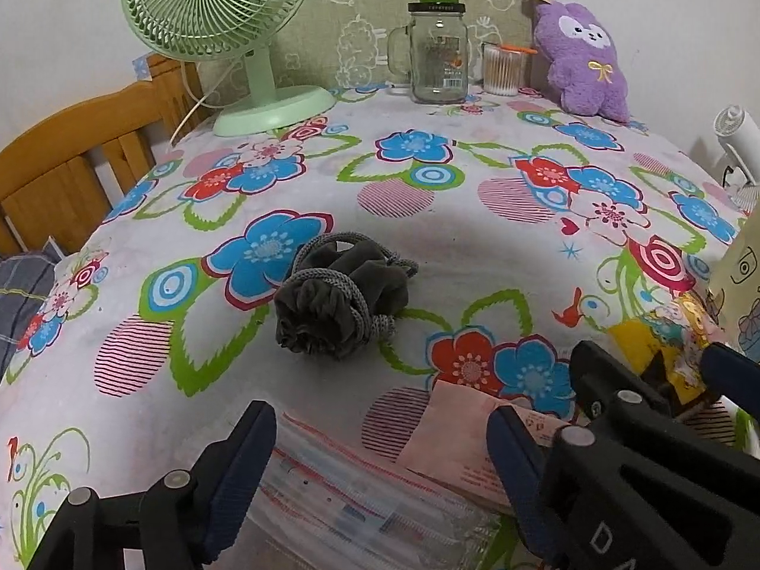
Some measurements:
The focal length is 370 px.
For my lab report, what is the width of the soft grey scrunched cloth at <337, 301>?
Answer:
That'd be about 48 millimeters.
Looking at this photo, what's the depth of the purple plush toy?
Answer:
Its depth is about 352 millimeters.
